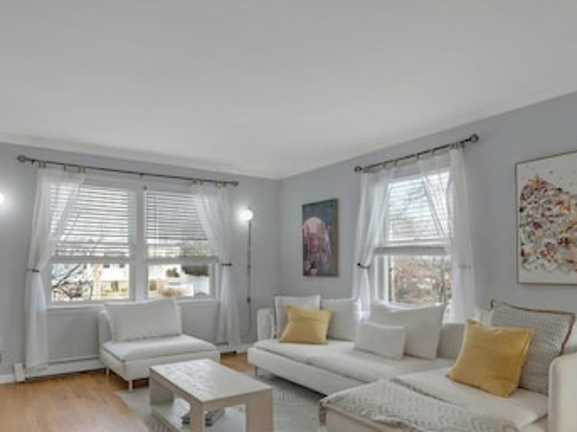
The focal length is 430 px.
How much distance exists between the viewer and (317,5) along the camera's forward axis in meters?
2.28

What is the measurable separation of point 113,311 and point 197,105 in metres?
2.32

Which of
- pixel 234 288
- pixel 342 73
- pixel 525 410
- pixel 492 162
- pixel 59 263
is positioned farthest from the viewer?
pixel 234 288

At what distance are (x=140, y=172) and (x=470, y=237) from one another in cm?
356

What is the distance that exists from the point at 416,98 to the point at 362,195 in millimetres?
1413

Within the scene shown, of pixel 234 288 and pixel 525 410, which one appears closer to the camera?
pixel 525 410

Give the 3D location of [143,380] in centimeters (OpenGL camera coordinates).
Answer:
(-146, -167, -415)

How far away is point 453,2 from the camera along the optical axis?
226cm

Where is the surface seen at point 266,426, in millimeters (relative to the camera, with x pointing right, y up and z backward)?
(-144, -1362, -2641)

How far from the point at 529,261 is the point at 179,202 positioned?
150 inches

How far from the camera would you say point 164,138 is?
445 centimetres

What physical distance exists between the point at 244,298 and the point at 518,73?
3.94 m

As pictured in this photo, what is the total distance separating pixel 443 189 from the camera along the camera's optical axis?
394 centimetres

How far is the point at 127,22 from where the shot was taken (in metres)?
2.39

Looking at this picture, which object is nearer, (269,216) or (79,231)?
(79,231)

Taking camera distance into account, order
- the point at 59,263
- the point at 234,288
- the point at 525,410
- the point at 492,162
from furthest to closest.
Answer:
1. the point at 234,288
2. the point at 59,263
3. the point at 492,162
4. the point at 525,410

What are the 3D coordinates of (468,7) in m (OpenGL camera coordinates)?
(0.89, 1.01, -2.31)

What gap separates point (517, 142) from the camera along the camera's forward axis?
3465mm

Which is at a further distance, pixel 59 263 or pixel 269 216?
pixel 269 216

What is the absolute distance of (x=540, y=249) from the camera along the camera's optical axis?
10.5 ft

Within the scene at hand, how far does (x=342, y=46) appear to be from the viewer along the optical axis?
2.67 meters

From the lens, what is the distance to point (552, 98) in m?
3.29

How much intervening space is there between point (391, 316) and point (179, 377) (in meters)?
1.85
